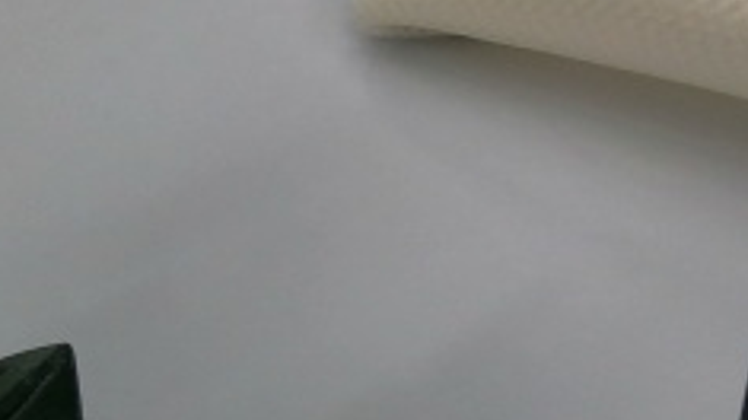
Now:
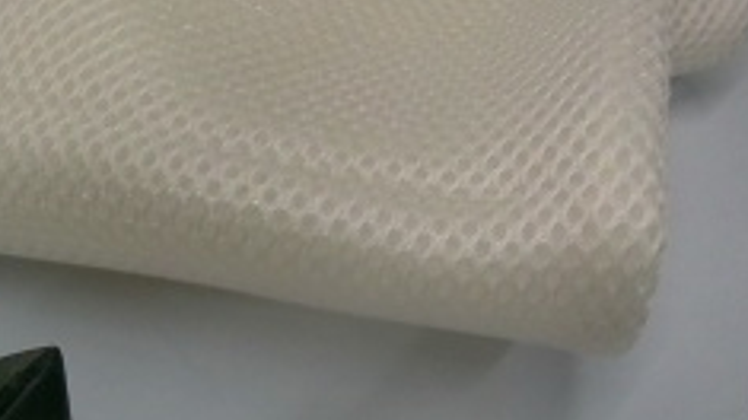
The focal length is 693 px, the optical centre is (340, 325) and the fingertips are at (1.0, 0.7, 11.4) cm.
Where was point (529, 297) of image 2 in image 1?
out of view
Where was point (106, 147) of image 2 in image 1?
out of view
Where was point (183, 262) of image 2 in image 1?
[598, 44]
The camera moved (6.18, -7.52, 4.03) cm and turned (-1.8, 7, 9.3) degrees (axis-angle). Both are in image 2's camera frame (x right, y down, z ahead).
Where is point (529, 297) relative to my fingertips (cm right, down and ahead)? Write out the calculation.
In image 1: out of view, so can't triangulate
Estimated depth ≈ 12.8 cm
Right of the camera = (x - centre x) * depth / focal length = (529 - 340) * 12.8 / 693 = 3.5 cm
Down from the camera = (y - centre y) * depth / focal length = (297 - 325) * 12.8 / 693 = -0.5 cm
Offset = (right, down, depth) - fingertips = (3.5, -0.5, 12.8) - (1.0, 0.7, 11.4) = (2.5, -1.2, 1.4) cm
Is that point where the fingertips would close? no
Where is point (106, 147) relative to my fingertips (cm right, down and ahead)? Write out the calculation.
In image 1: out of view, so can't triangulate
Estimated depth ≈ 13.6 cm
Right of the camera = (x - centre x) * depth / focal length = (106 - 340) * 13.6 / 693 = -4.6 cm
Down from the camera = (y - centre y) * depth / focal length = (147 - 325) * 13.6 / 693 = -3.5 cm
Offset = (right, down, depth) - fingertips = (-4.6, -3.5, 13.6) - (1.0, 0.7, 11.4) = (-5.6, -4.2, 2.2) cm
Is that point where the fingertips would close? no
